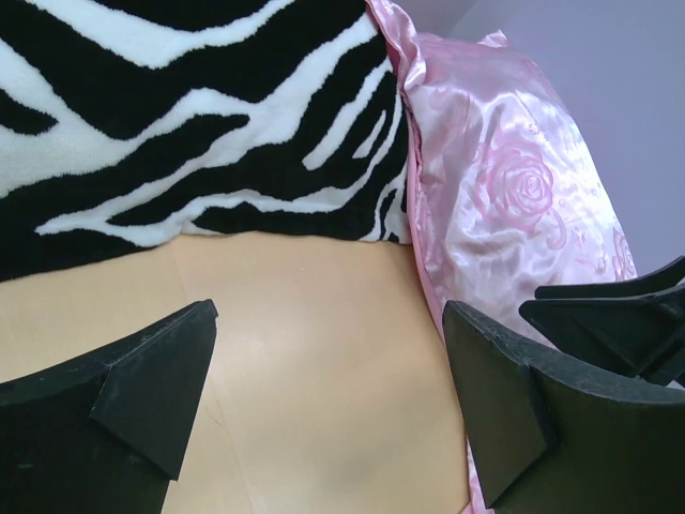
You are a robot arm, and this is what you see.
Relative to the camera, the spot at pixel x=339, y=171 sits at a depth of 0.483 m.
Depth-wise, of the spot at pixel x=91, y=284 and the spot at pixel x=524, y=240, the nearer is the spot at pixel x=91, y=284.
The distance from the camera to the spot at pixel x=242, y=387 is 0.401 m.
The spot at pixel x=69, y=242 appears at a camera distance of 0.350 m.
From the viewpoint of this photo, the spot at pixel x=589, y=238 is 0.493 m away.
